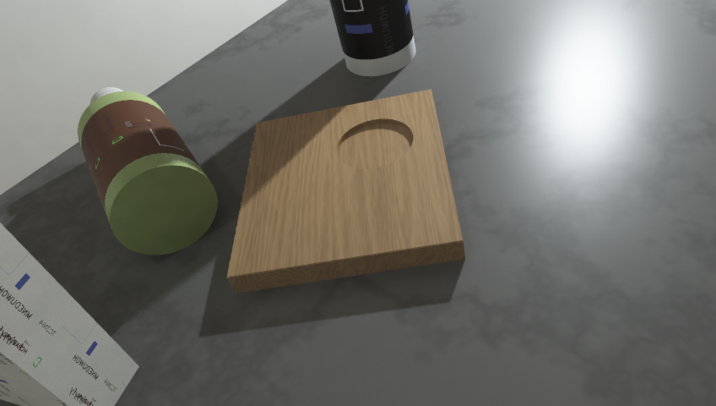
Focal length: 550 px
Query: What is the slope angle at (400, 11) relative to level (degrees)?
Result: 90
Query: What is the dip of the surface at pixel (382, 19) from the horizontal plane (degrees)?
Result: 90
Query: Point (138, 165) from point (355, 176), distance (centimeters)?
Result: 12.3
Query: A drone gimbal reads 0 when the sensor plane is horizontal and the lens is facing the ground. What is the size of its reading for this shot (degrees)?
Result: 47
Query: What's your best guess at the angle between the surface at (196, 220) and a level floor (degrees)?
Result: 90
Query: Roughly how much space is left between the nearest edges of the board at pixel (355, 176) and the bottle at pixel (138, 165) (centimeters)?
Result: 1.4
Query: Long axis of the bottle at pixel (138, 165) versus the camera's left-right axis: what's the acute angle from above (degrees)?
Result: 58
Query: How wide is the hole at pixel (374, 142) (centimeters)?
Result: 5.0
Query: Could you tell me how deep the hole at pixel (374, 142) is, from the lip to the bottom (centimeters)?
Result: 0.4
